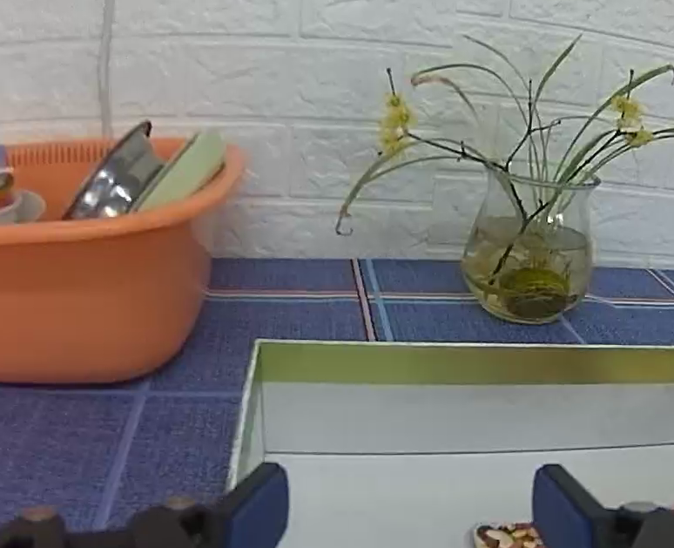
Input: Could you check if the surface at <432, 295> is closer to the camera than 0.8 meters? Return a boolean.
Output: true
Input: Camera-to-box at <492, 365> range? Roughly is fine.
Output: 0.31 meters
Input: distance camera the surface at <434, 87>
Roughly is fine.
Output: 0.56 meters
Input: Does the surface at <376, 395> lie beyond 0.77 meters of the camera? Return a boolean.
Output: false
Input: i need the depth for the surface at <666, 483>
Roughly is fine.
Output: 0.31 meters
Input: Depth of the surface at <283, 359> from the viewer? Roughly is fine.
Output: 0.31 meters
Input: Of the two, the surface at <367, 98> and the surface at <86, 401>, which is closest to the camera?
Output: the surface at <86, 401>
